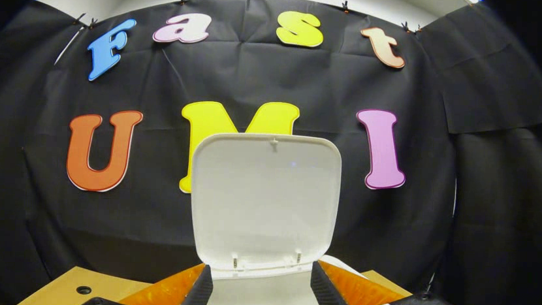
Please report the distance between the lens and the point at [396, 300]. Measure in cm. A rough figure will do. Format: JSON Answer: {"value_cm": 6}
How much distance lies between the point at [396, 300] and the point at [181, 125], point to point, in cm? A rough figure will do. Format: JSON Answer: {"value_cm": 62}
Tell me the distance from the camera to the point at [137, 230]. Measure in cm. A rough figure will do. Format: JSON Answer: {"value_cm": 45}
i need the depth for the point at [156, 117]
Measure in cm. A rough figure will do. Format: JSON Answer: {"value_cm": 55}
